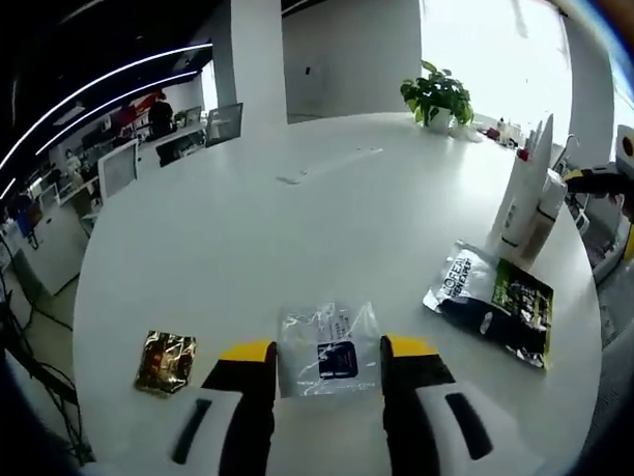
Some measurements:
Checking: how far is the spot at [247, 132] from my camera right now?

Estimated at 237.7 cm.

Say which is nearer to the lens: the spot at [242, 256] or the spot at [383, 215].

Closer: the spot at [242, 256]

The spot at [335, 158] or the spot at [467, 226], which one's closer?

The spot at [467, 226] is nearer.

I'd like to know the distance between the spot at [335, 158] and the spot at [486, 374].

Looks like 47.4 cm.

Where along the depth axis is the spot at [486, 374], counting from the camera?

The depth is 10.5 cm.

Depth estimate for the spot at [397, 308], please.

Estimated at 17.0 cm.

